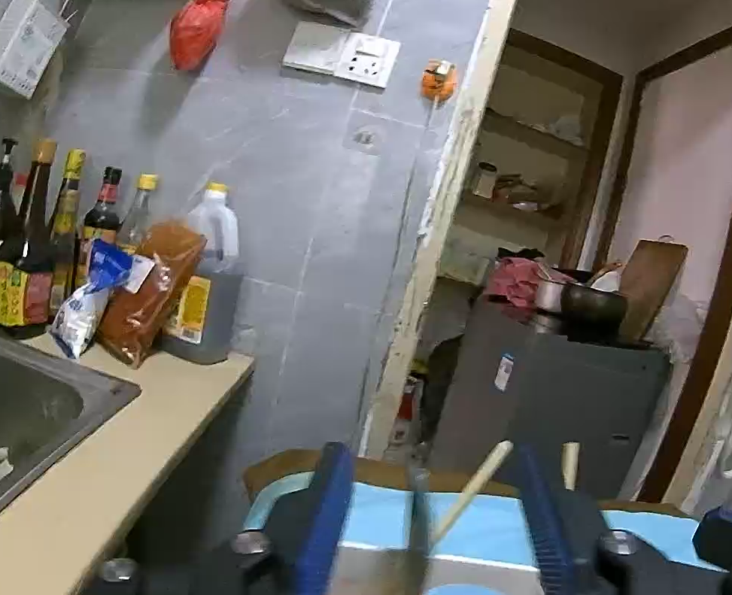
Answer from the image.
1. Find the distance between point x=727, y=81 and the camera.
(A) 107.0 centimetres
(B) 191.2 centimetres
(A) 107.0 centimetres
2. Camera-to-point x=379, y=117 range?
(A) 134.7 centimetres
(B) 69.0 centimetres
(B) 69.0 centimetres
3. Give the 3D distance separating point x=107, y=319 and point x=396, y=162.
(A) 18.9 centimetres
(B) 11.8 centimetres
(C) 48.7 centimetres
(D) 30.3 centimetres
(C) 48.7 centimetres
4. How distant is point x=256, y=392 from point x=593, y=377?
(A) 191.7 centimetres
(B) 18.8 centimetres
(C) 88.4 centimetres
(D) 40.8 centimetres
(C) 88.4 centimetres
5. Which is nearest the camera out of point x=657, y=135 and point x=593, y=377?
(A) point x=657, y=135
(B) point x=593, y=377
(B) point x=593, y=377
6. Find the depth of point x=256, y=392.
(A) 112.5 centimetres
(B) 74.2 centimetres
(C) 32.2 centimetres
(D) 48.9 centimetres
(B) 74.2 centimetres
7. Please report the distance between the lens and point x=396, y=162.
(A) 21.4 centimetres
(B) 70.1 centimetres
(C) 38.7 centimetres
(B) 70.1 centimetres
